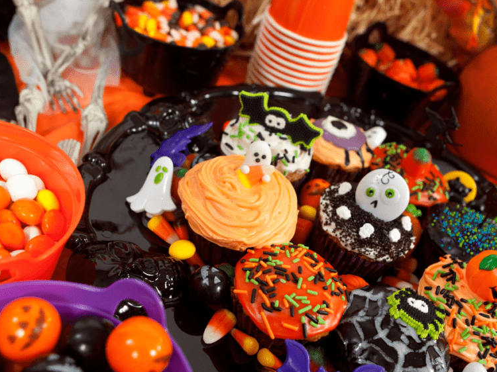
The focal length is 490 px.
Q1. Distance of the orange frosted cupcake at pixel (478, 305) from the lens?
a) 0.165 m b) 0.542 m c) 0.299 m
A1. c)

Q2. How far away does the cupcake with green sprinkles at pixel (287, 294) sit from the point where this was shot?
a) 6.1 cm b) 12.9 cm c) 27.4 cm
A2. c)

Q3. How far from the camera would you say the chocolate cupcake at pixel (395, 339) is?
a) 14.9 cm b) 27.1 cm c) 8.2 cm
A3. b)

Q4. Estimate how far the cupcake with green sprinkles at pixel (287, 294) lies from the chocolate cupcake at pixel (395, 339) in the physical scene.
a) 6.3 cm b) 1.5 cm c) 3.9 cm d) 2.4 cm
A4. a)

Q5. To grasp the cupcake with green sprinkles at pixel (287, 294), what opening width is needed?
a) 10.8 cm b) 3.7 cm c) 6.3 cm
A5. c)

